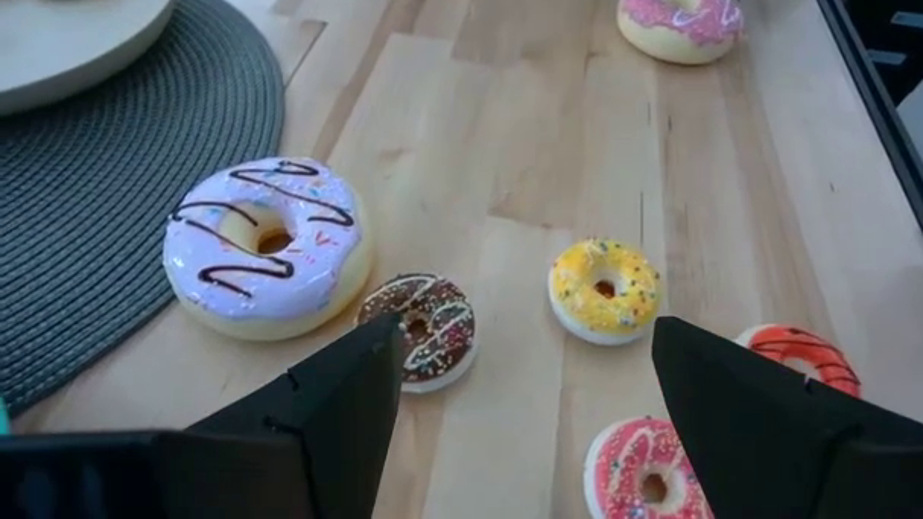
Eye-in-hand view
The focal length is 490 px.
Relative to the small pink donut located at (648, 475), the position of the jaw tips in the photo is higher.
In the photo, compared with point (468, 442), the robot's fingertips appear higher.
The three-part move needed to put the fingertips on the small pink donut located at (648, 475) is 4.5 cm right, 7.7 cm down and 3.8 cm forward.
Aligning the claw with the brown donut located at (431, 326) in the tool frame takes 3.3 cm left and 3.7 cm down.
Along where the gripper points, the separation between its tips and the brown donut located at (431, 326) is 7.1 cm.
